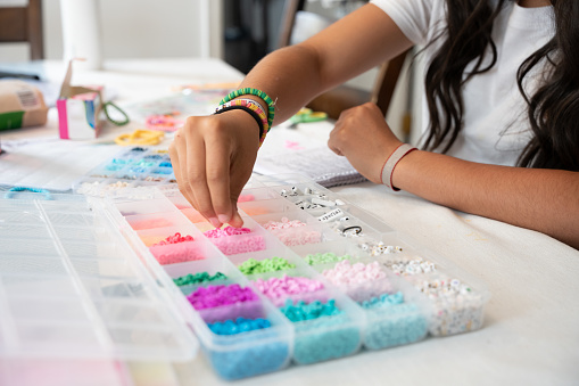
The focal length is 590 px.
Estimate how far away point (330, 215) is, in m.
0.694
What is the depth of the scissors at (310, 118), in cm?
128.4
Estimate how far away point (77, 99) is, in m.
1.082
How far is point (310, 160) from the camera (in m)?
0.974
